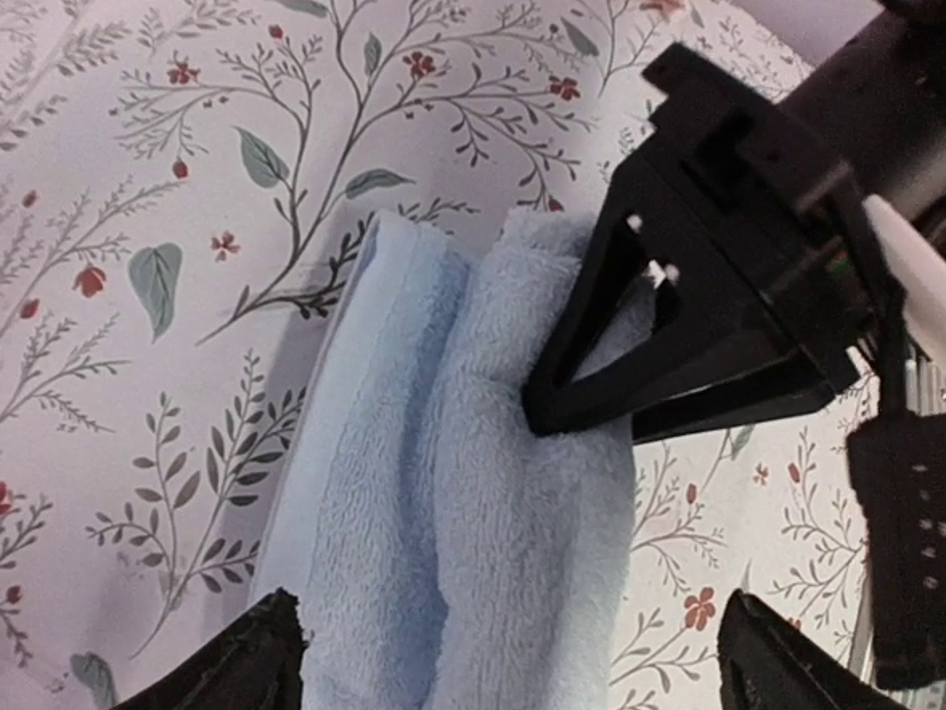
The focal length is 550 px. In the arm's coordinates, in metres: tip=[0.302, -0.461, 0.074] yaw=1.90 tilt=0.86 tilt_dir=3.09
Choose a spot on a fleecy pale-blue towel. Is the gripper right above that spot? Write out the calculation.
Fleecy pale-blue towel: at (447, 543)
Where the gripper would land: (458, 607)
Offset right in the image ≈ 0.000 m
Offset up in the image ≈ 0.016 m
Image right, in the arm's axes = (cos(yaw), sin(yaw)) = (cos(1.90), sin(1.90)) = (-0.323, 0.946)
Image up, in the arm's axes = (-sin(yaw), cos(yaw)) = (-0.946, -0.323)
Move = offset right × image right + offset up × image up = 0.000 × (-0.323, 0.946) + 0.016 × (-0.946, -0.323) = (-0.015, -0.005) m
Target = tip + move = (0.302, -0.461) + (-0.015, -0.005) = (0.287, -0.466) m
Length of the move = √((-0.015)² + (-0.005)²) = 0.016 m
Lined up (within 0.02 m)? 0.016 < 0.02, so yes
